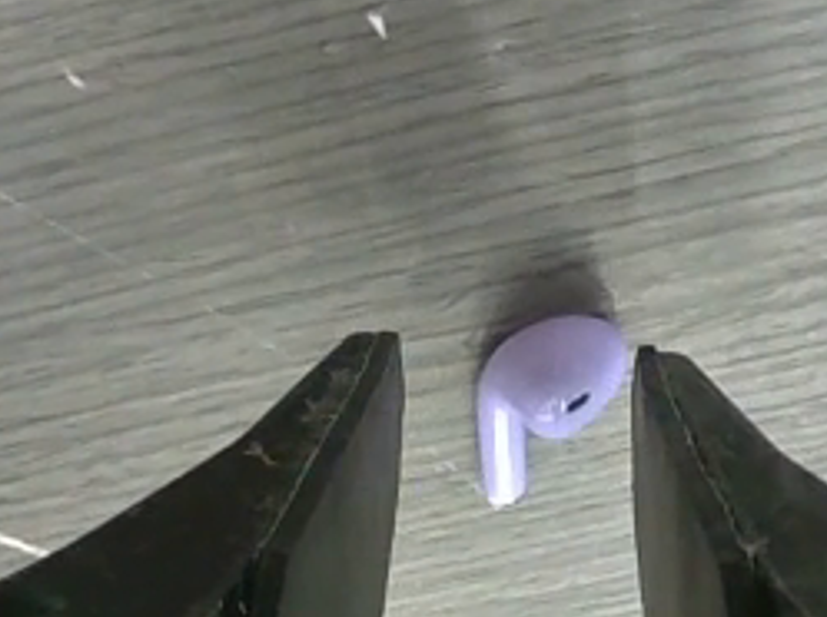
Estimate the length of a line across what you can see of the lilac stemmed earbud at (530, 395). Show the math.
Actual size: about 1.4 cm
Edge pixels: (491, 359), (572, 434)
Size in the image = sqrt((572 - 491)^2 + (434 - 359)^2) = 110 px
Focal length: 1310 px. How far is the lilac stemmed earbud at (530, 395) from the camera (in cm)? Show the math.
Depth = focal length * actual size / size in the image = 1310 * 1.4 / 110 = 16.7 cm
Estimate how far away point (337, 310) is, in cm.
16.5
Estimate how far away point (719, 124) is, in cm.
15.3
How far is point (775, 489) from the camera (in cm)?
9.8
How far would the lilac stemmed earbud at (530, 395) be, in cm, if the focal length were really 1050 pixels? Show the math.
Depth = focal length * actual size / size in the image = 1050 * 1.4 / 110 = 13.4 cm
